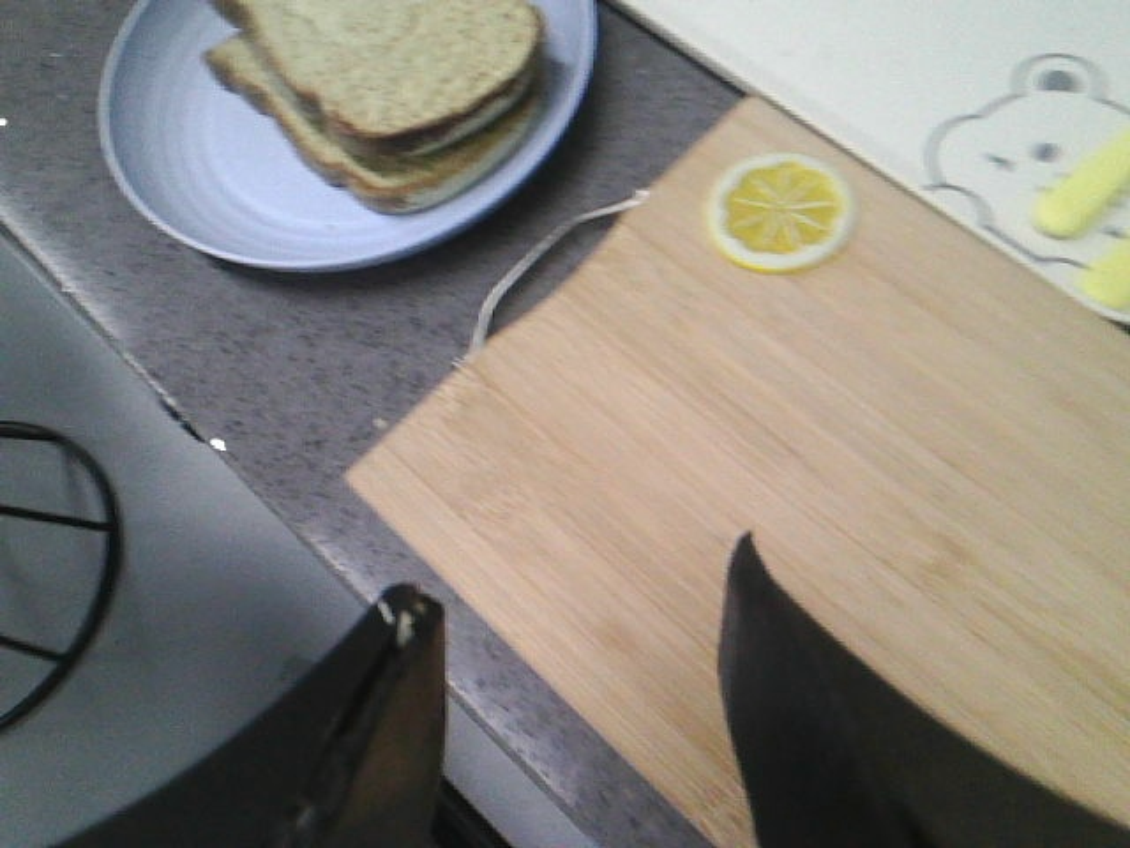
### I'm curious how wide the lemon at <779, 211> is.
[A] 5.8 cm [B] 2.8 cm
[A]

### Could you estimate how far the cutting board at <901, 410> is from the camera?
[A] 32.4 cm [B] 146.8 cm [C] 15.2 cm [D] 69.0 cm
[A]

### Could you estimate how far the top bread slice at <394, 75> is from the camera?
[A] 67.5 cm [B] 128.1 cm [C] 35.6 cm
[C]

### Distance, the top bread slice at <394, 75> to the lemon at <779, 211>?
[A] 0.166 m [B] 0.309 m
[A]

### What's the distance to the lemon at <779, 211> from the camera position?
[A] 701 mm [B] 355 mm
[B]

